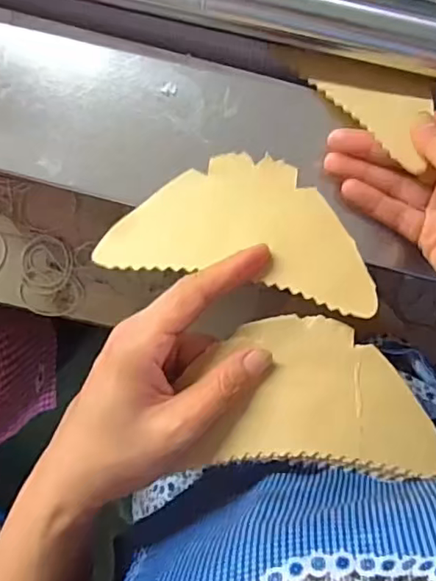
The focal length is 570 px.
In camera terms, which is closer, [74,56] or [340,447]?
[340,447]

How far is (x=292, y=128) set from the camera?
0.356m

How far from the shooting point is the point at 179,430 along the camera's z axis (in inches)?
10.90

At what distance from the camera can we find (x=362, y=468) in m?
0.299

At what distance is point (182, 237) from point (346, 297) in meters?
0.095

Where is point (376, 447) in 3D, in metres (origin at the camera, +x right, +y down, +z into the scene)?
(0.084, 0.082, 0.300)

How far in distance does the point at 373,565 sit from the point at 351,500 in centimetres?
8.1

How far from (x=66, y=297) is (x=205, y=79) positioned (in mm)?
289

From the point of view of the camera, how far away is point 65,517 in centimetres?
28.5

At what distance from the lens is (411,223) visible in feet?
1.088

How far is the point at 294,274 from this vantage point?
1.000 ft

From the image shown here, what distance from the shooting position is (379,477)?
0.989ft

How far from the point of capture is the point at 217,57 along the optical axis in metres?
0.335

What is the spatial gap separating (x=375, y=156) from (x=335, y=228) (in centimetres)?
5.1

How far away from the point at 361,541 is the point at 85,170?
262 millimetres

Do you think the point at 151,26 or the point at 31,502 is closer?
the point at 31,502

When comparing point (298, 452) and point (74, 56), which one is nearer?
point (298, 452)

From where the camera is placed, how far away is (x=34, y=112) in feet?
1.151

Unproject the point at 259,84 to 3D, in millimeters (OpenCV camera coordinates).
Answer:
(27, -131, 349)

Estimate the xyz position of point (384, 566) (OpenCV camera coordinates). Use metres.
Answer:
(0.064, 0.104, 0.219)

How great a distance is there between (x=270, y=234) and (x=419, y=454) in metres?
0.142
